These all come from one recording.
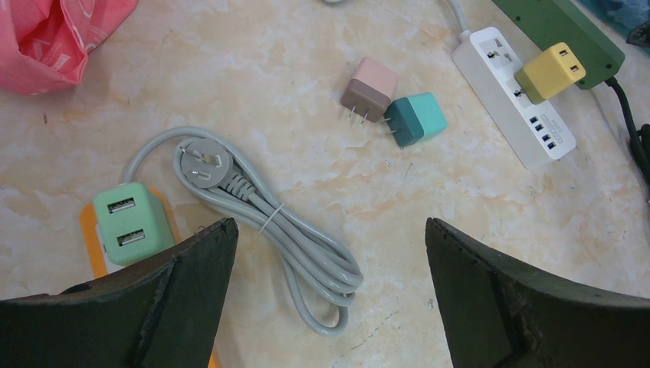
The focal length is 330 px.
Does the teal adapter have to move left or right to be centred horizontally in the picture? Right
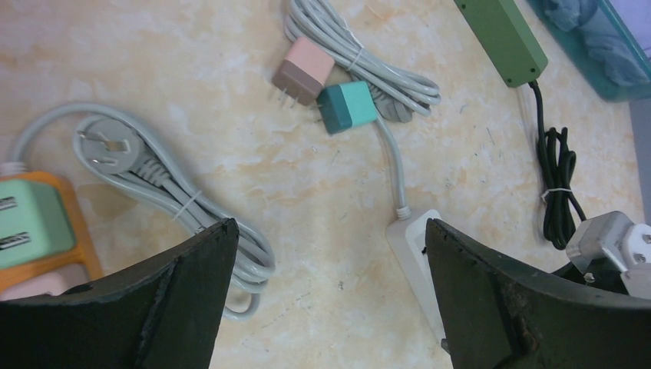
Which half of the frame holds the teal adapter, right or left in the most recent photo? Left
